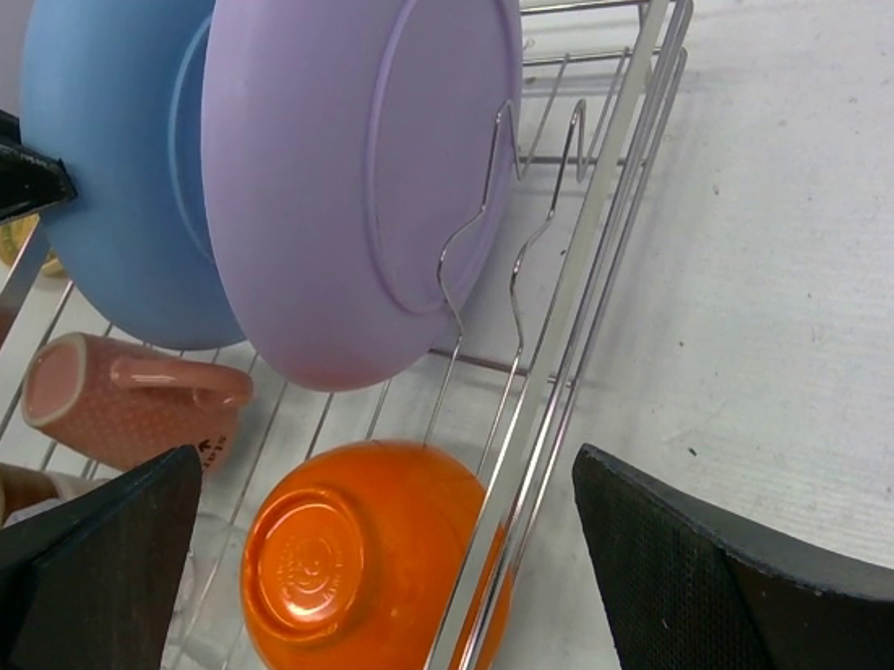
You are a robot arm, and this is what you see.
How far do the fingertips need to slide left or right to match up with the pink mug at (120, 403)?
11.8 centimeters left.

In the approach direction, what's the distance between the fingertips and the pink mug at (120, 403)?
8.8 centimeters.

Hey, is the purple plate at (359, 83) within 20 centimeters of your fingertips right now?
Yes.

